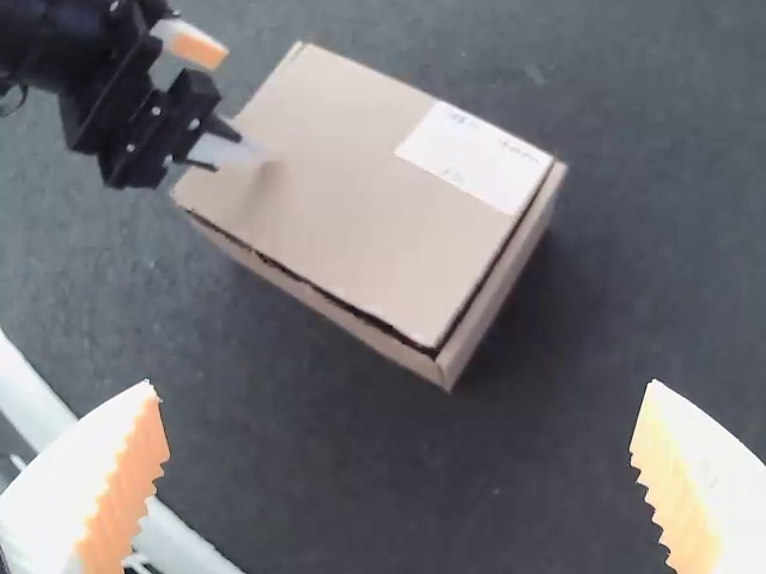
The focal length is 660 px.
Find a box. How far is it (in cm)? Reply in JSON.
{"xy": [397, 214], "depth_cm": 32.0}
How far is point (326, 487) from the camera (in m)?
0.387
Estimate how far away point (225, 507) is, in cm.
38.9
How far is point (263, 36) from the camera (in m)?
0.479
